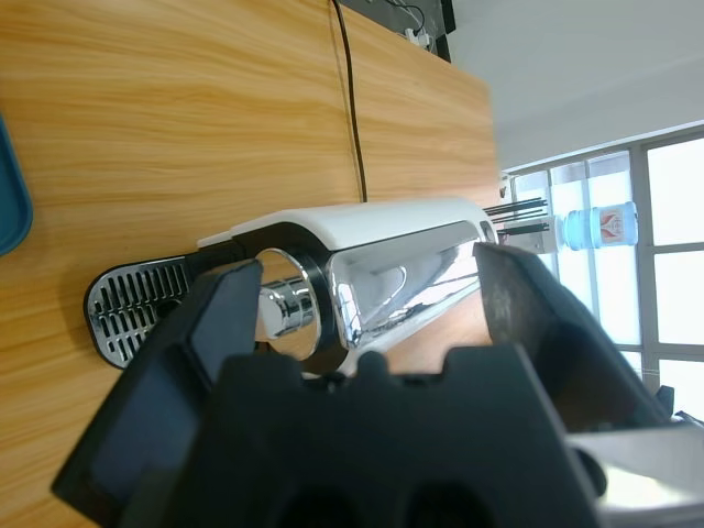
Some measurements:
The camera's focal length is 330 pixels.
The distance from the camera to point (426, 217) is 0.226m.
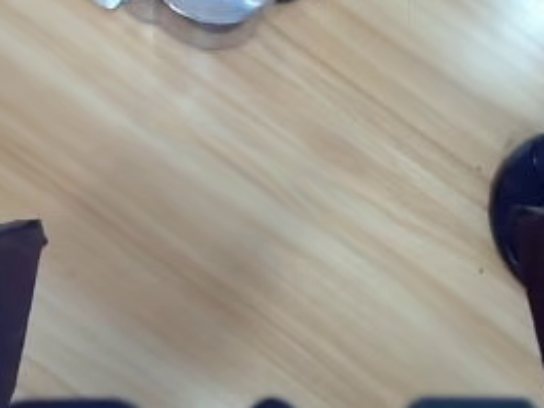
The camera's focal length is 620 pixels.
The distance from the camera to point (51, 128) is 0.321m.
